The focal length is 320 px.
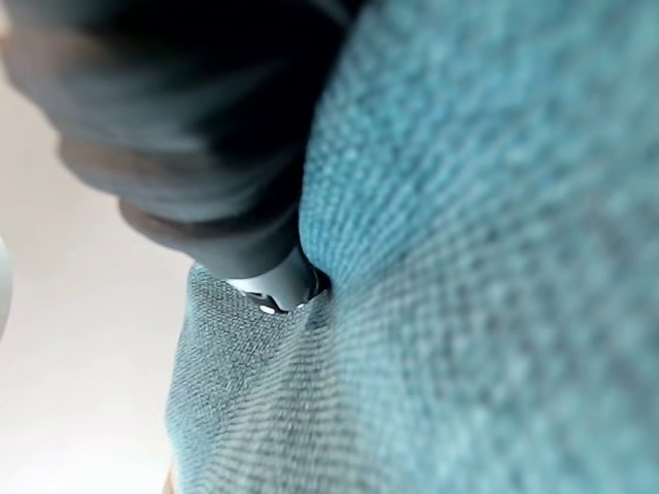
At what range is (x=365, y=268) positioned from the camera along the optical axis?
0.08 m

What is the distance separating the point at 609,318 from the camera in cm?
6.1

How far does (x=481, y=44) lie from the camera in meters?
0.04

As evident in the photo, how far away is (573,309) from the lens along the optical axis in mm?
64

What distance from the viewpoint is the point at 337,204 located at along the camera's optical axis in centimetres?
6.8

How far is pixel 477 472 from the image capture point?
0.07 m

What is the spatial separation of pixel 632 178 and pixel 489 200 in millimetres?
16

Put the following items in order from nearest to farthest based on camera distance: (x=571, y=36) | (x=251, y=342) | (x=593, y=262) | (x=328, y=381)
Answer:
1. (x=571, y=36)
2. (x=593, y=262)
3. (x=328, y=381)
4. (x=251, y=342)

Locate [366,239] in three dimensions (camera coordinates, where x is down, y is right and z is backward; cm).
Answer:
(-0.5, 1.1, -7.0)

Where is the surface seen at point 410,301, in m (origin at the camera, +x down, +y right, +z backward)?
(0.009, 0.023, -0.077)

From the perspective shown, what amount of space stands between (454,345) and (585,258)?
3.1 centimetres

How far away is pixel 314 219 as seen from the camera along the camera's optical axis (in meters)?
0.08

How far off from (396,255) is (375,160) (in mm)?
24

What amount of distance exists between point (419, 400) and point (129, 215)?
9.3cm

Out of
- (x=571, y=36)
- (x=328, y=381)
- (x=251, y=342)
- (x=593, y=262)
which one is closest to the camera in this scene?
(x=571, y=36)

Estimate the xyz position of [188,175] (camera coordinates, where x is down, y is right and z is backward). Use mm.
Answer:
(-17, -24, -63)

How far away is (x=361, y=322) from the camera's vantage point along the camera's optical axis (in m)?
0.08

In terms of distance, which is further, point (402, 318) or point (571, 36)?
point (402, 318)

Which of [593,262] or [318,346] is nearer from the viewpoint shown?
[593,262]

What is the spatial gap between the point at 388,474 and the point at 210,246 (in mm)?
75

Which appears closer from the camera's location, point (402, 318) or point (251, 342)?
point (402, 318)

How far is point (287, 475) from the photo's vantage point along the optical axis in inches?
3.47

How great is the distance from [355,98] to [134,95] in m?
0.03
